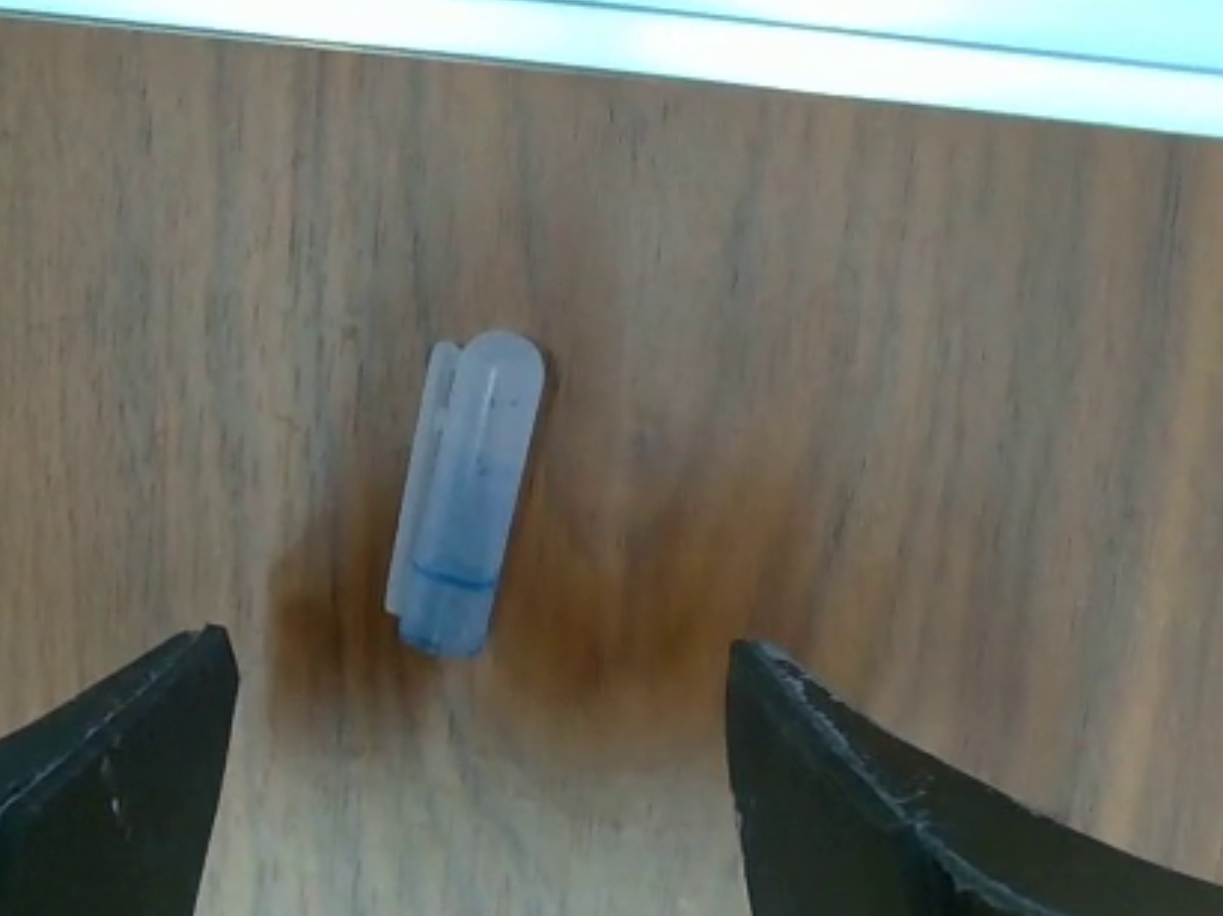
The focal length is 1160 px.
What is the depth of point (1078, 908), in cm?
7.3
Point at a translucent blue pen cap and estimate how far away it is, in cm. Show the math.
Pixel: (480, 402)
Edge pixels: (429, 650), (495, 330)
Size in the image = sqrt((495 - 429)^2 + (650 - 330)^2) = 327 px
True size: about 4.4 cm
Distance from the camera = focal length * true size / size in the image = 1160 * 4.4 / 327 = 15.6 cm
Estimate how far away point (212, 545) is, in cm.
16.7
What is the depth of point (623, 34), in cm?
16.0
